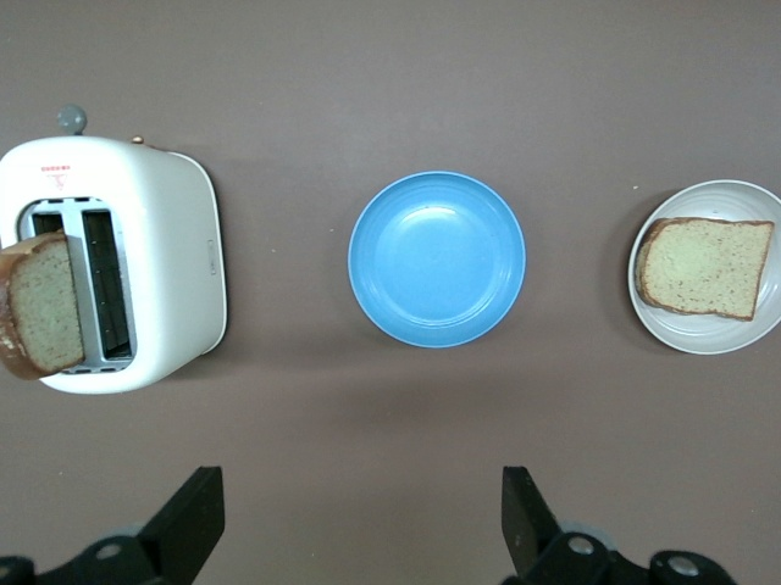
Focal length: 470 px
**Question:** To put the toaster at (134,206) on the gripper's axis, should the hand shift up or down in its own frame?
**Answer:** up

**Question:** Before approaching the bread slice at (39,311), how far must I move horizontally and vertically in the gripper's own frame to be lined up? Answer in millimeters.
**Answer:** 262 millimeters to the left / 35 millimeters up

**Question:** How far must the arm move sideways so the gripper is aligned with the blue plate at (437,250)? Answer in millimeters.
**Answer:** 59 millimeters to the right

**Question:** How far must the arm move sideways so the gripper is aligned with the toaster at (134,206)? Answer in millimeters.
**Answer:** 206 millimeters to the left

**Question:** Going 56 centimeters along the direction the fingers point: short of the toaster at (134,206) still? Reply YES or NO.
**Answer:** NO

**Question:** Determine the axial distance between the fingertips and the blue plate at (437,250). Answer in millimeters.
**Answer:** 393 millimeters

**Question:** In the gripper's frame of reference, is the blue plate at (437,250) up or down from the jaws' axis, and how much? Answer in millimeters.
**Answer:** 83 millimeters up

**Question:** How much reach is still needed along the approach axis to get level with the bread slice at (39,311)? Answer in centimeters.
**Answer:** 19.8 centimeters

